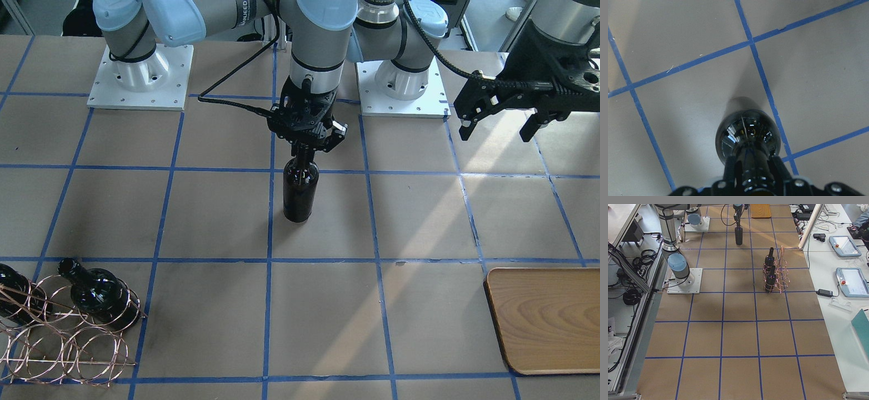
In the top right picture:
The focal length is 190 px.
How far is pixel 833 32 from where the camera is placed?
0.352m

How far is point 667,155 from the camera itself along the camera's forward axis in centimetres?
37.0

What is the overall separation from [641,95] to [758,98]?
0.726 feet

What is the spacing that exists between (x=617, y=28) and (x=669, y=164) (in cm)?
27.5

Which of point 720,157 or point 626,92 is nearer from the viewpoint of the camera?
point 720,157

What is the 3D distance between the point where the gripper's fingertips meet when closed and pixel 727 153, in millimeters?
44

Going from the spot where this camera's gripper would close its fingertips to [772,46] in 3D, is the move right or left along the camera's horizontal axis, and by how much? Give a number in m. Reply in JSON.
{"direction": "right", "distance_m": 0.047}

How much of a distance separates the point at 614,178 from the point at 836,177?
447mm

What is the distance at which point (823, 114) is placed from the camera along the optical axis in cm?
36.8

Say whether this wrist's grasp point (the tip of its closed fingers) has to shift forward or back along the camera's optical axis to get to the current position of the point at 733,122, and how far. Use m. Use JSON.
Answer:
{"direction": "forward", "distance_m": 0.043}

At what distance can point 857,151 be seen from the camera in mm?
378

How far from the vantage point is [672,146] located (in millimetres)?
368

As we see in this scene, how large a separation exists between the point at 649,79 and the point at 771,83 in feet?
0.757

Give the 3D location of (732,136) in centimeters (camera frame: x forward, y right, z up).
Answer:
(19.5, -0.9, -4.1)

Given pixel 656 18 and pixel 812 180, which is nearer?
pixel 656 18

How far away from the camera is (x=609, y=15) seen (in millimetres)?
339

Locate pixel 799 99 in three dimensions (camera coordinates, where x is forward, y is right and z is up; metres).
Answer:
(0.364, 0.113, -0.005)

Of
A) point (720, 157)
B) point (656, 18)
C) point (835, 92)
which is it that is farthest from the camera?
point (835, 92)

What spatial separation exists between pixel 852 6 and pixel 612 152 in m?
0.535

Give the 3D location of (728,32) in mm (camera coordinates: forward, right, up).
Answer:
(347, -22, 119)

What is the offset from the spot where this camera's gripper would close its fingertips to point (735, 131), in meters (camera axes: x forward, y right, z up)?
(0.037, -0.017, 0.024)

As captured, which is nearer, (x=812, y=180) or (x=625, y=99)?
(x=625, y=99)

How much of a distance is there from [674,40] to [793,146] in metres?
0.305

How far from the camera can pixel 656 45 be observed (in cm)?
34.7

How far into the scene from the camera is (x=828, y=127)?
1.217ft

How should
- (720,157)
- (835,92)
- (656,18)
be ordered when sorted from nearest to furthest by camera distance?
(720,157) → (656,18) → (835,92)

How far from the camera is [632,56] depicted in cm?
34.8
